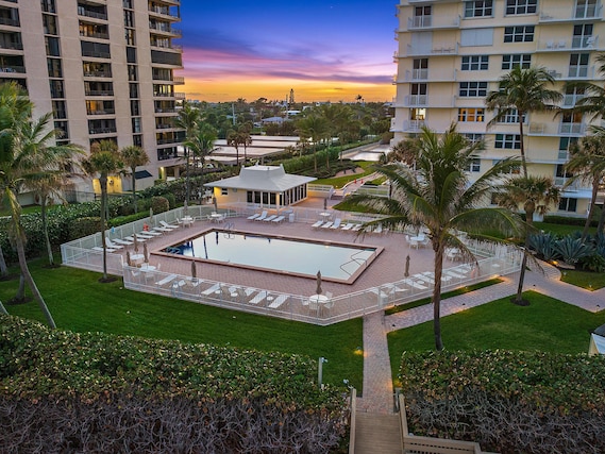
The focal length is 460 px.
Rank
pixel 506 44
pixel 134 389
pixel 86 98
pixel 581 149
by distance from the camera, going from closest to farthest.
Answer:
pixel 134 389 < pixel 581 149 < pixel 506 44 < pixel 86 98

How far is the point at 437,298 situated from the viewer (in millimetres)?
14262

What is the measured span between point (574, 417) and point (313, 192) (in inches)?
1272

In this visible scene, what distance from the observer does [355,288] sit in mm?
20145

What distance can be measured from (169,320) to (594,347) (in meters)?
13.6

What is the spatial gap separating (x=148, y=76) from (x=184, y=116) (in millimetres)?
14089

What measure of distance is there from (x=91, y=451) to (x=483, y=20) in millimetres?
35447

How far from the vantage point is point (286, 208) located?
109ft

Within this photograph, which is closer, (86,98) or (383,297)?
(383,297)

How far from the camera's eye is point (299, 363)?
34.7ft

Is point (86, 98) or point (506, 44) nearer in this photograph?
point (506, 44)

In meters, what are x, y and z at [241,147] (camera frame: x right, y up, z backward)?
(-9.26, 12.16, -69.99)

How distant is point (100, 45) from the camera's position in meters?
45.3

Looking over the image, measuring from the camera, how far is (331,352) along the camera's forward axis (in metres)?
15.0

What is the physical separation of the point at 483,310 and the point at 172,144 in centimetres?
4578

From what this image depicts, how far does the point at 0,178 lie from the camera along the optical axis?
45.8 feet

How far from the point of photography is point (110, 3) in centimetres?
4582

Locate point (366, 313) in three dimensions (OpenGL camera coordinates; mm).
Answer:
(2442, -3307, -17773)

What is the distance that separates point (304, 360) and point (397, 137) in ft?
99.8

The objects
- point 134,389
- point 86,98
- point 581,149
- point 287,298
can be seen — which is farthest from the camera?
point 86,98

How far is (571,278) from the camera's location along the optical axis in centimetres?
2176

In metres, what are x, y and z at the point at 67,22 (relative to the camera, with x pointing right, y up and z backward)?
(-21.42, 18.61, -41.35)

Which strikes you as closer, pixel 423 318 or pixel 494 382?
pixel 494 382
